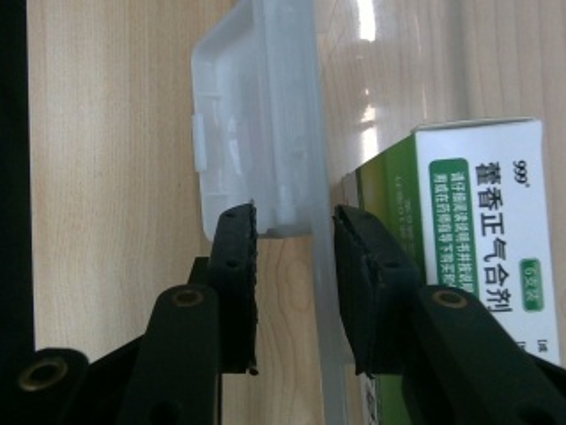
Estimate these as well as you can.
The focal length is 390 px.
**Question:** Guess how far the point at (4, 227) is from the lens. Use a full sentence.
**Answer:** The camera is separated from the point at (4, 227) by 23.0 cm.

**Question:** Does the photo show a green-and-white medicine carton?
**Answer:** yes

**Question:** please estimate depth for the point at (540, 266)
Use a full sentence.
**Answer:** The point at (540, 266) lies at roughly 8.8 cm from the camera.

